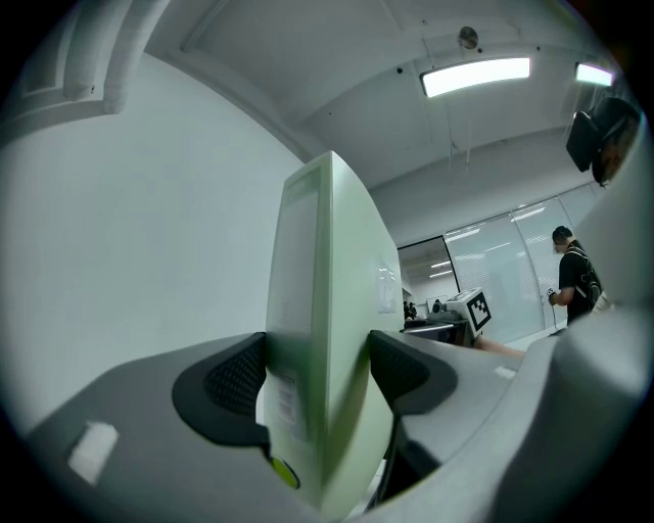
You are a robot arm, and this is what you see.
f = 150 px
point x=356, y=388/point x=404, y=229 closer to camera	point x=356, y=388
closest between the folder near x=327, y=307 and point x=439, y=224	folder near x=327, y=307
which nearer point x=309, y=126 vs point x=218, y=221	point x=218, y=221
point x=274, y=206 depth value (mm)	668
estimated 3D distance, the folder near x=327, y=307 to point x=357, y=380 (mm)	56
